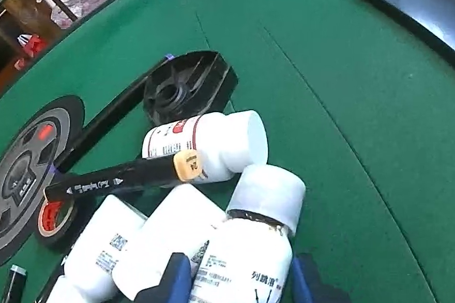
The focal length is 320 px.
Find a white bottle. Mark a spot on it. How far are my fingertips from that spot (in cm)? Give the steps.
Where the fingertips would meet: at (244, 264), depth ~ 12.9 cm
White bottle: at (244, 266), depth ~ 10.6 cm
Ahead = object depth - fingertip depth = 10.6 - 12.9 = -2.3 cm
Right of the fingertips ~ 0.0 cm
Down from the fingertips ~ -0.6 cm
Straight-line distance = sqrt(ahead**2 + right**2 + down**2) = sqrt((-2.3)**2 + 0.0**2 + (-0.6)**2) = 2.4 cm
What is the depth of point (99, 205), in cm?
20.7
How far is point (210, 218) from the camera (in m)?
0.132
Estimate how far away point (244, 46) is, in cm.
23.8
